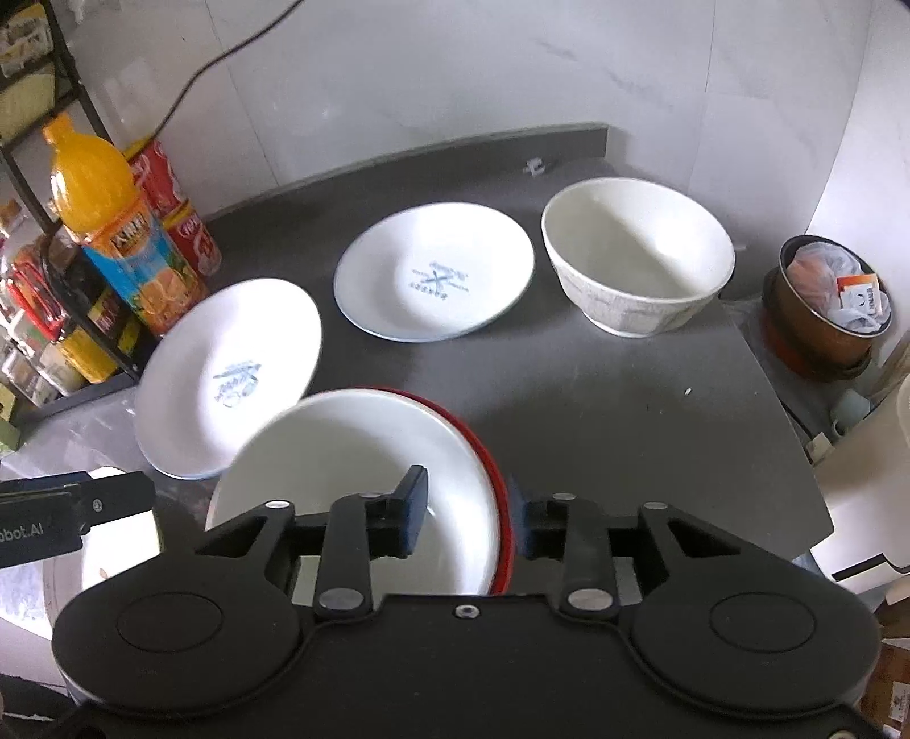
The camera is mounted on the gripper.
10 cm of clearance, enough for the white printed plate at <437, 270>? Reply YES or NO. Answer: NO
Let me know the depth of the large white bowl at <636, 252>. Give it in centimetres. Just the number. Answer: 37.3
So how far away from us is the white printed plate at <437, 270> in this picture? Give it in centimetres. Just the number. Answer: 39.8
